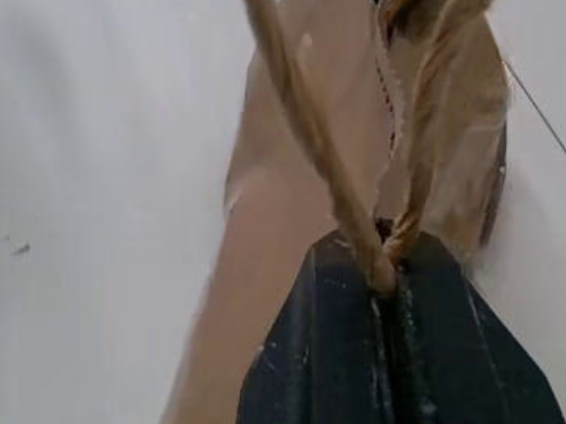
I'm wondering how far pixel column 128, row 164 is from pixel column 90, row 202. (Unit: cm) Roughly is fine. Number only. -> 2
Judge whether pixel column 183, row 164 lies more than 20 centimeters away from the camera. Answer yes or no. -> Yes
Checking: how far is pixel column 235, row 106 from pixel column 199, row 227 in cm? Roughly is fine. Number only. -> 6
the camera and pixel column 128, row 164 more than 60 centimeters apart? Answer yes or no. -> No
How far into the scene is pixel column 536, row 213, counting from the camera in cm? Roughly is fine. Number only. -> 24
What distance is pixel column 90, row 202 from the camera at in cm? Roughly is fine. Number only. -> 24
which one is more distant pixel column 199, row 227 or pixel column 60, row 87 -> pixel column 60, row 87
